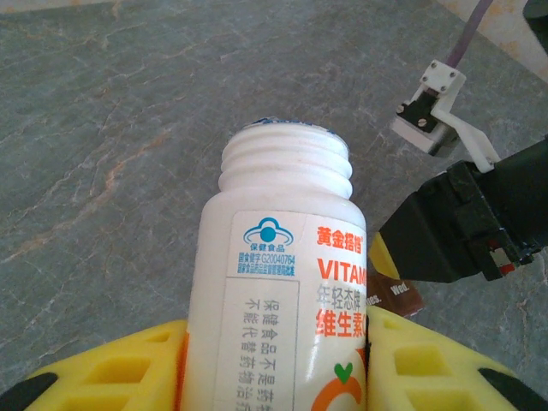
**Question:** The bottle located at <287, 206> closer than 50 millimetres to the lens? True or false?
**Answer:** False

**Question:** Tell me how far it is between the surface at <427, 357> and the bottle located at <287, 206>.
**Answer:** 41 millimetres

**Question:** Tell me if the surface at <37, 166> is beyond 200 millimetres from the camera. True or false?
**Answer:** True

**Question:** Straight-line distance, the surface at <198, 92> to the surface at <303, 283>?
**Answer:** 354 millimetres

